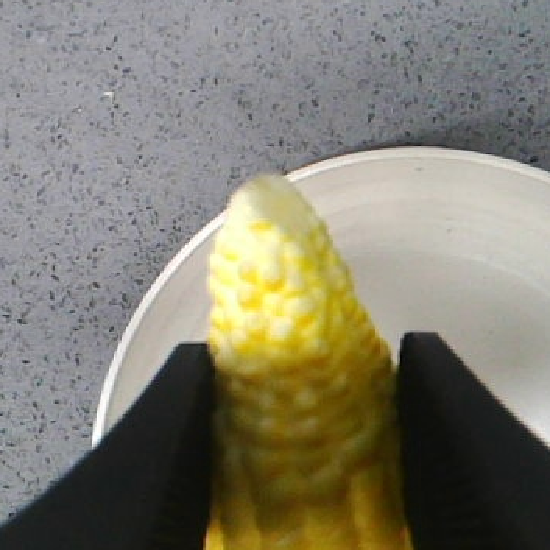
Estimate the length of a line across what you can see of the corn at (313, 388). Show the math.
True span ≈ 2.4 cm
Edges: (217, 388), (391, 388)
Span in pixels = 391 − 217 = 174 px
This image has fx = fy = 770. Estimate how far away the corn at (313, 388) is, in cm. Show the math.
Depth = focal length × true span ÷ span in pixels = 770 × 2.4 ÷ 174 = 10.6 cm
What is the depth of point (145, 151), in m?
0.284
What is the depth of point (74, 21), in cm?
30.0
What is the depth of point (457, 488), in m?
0.076
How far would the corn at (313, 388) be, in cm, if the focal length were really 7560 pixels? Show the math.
Depth = focal length × true span ÷ span in pixels = 7560 × 2.4 ÷ 174 = 104.3 cm
